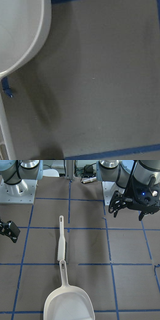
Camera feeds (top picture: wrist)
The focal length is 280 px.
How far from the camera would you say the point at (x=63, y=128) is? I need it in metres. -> 0.453 m, roughly.
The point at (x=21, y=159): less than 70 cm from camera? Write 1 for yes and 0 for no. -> 1
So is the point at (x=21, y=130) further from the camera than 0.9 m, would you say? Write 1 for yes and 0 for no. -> 0
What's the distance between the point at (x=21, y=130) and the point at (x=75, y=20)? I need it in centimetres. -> About 19.2 cm, straight-line.
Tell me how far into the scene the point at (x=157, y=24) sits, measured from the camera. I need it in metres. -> About 0.409 m.
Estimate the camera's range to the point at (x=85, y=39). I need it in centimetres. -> The point at (x=85, y=39) sits about 43.4 cm away.
